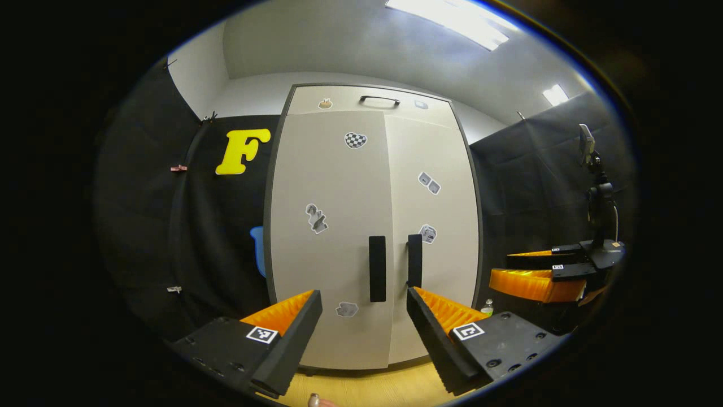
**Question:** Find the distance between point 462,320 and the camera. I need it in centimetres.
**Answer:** 7.7 cm

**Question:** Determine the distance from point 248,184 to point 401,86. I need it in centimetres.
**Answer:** 192.0 cm

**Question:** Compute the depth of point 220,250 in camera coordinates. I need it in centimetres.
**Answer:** 65.9 cm

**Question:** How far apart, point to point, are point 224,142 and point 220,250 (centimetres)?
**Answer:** 67.4 cm

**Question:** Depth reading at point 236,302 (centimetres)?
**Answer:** 62.5 cm

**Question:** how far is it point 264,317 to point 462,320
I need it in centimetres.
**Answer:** 12.7 cm

